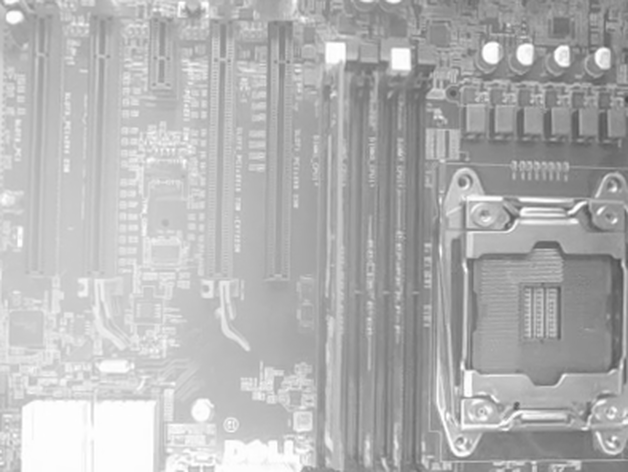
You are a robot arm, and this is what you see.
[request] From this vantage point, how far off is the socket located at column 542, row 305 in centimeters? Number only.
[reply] 22.6
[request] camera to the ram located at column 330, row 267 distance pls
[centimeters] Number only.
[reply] 22.0
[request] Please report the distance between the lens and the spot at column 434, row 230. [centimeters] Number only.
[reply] 22.6
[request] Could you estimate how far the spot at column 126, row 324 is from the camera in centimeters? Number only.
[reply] 21.9
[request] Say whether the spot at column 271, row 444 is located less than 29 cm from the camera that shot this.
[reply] yes
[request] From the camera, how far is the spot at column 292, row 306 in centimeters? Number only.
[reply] 22.2
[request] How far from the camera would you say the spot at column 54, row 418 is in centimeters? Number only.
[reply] 20.7
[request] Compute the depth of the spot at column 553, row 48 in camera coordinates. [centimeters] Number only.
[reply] 23.4
